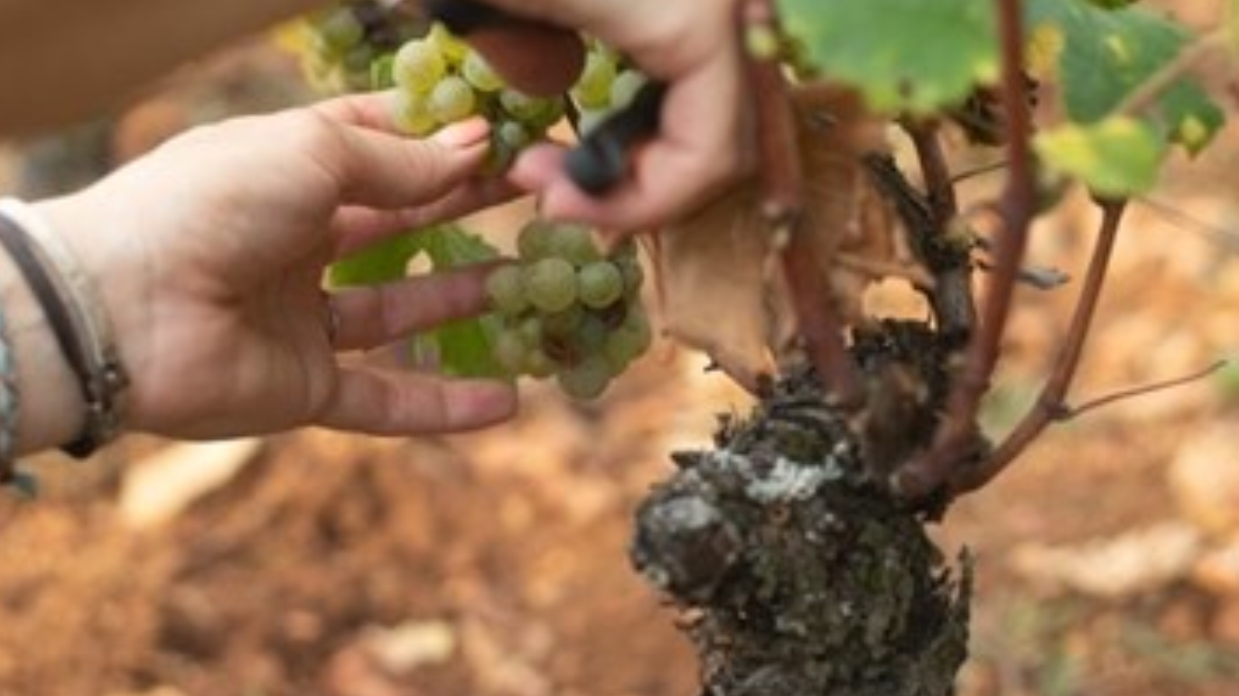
[request] Would a ruler show the bunch of green grapes at (x=568, y=309) as wider than 2 centimeters?
[reply] yes
[request] Say how far the black cord bracelet at (x=64, y=330) is from the bunch of green grapes at (x=568, y=309). A rough figure will do. Tell me briefly.
[reply] Somewhere around 11 centimeters.
[request] Quick one: depth of the black cord bracelet at (x=64, y=330)? A rough figure will do. Tell me briefly.
[reply] Its depth is about 101 centimeters.
